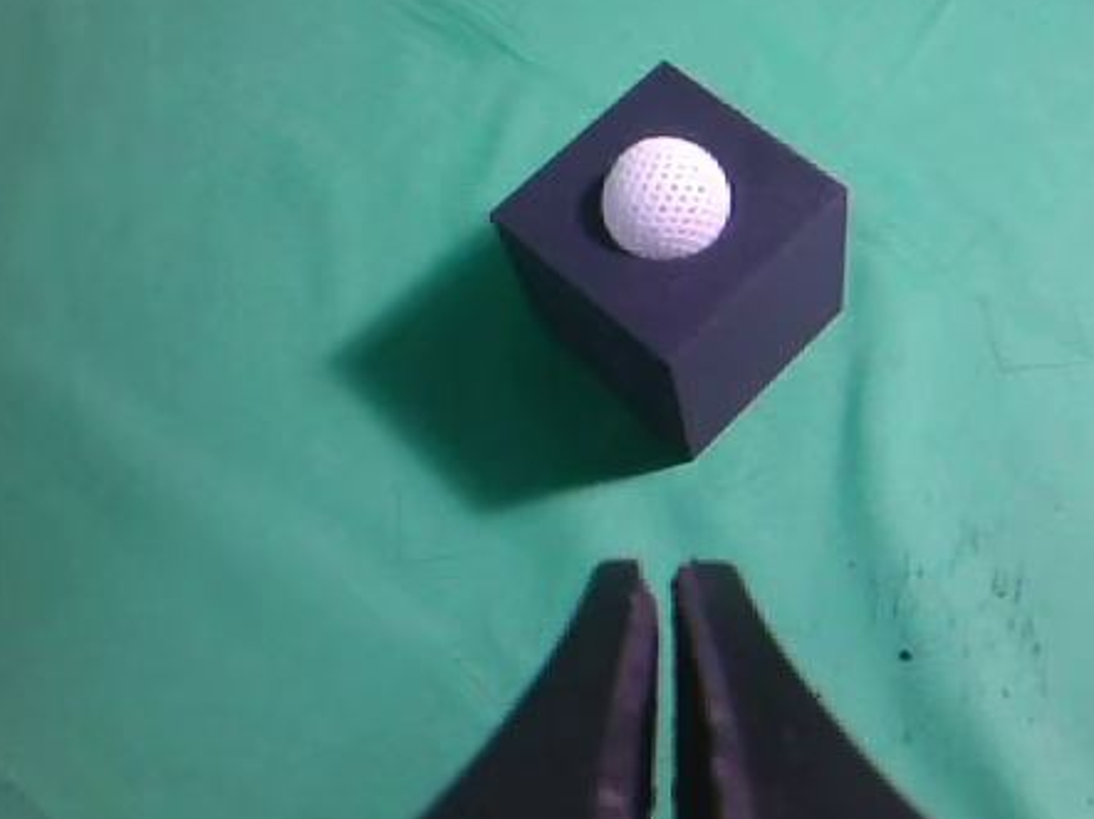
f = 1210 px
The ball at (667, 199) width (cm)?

4.0 cm wide.

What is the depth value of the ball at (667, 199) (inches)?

The camera is 14.5 in from the ball at (667, 199).

